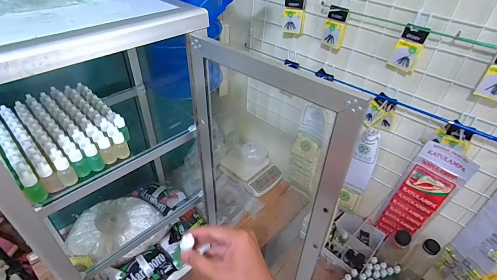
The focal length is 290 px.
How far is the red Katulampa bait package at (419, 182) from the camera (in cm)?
79.4
